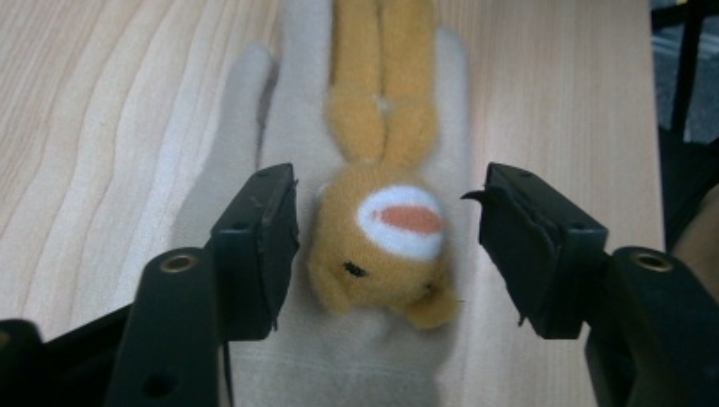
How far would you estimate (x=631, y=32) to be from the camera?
0.638 feet

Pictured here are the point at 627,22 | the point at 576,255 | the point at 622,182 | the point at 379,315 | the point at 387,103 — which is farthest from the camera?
the point at 627,22

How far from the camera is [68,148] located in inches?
5.86

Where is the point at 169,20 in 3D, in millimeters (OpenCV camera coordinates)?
(-85, -82, 170)

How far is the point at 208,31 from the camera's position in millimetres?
170

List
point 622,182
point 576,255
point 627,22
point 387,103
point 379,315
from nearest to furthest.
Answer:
point 576,255 → point 379,315 → point 387,103 → point 622,182 → point 627,22

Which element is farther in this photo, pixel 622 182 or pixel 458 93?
pixel 622 182

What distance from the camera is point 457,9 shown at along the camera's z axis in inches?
7.30

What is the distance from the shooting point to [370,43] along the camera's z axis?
0.455 ft

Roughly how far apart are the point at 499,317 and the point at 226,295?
0.109 m

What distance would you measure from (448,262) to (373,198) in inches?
1.01

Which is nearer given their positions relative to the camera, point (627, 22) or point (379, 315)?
point (379, 315)

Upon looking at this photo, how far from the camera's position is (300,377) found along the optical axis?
0.105m

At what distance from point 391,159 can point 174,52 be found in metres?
0.116

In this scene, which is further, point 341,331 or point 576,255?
point 341,331

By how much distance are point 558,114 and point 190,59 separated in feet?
0.545

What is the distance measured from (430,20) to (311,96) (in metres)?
0.063

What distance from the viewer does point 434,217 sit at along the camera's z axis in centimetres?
9.6

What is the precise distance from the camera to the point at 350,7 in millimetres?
144

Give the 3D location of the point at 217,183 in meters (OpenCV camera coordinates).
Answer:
(-0.046, -0.006, 0.125)

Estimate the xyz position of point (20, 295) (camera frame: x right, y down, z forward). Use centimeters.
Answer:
(-11.6, 3.2, 13.2)

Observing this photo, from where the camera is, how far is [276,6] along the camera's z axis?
0.580 feet
